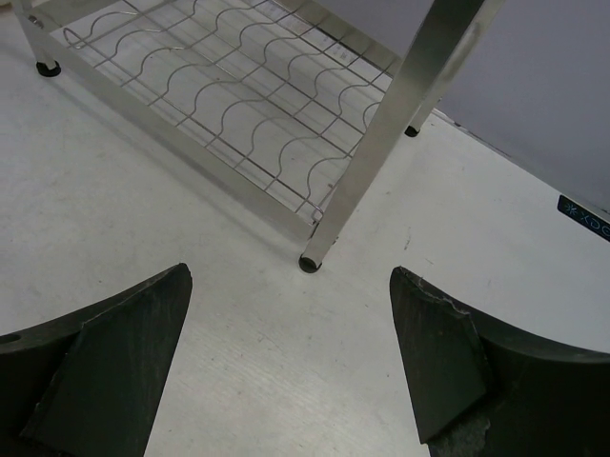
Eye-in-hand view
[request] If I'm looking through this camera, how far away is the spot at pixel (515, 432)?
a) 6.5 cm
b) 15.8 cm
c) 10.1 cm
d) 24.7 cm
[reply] a)
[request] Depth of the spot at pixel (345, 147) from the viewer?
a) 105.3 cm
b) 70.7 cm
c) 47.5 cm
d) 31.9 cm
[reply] c)
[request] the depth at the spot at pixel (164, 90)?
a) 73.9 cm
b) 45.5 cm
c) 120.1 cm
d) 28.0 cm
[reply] b)
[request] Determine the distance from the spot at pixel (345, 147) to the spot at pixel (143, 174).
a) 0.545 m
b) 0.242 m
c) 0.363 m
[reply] b)
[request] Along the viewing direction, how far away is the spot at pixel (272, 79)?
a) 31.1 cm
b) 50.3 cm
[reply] b)
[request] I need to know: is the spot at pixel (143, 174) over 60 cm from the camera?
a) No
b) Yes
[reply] a)
